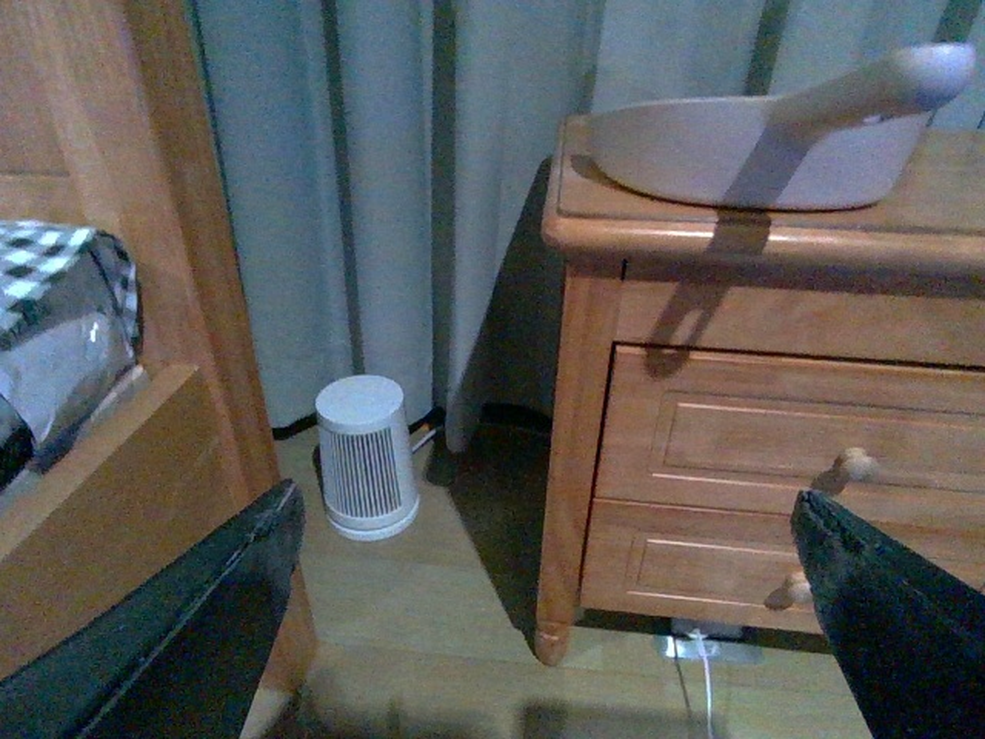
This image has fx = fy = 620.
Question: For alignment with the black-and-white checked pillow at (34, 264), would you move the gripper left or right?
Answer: left

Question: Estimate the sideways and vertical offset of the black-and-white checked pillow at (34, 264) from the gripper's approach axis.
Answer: left 260mm / down 44mm

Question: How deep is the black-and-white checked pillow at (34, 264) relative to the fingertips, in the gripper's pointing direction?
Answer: around 244mm

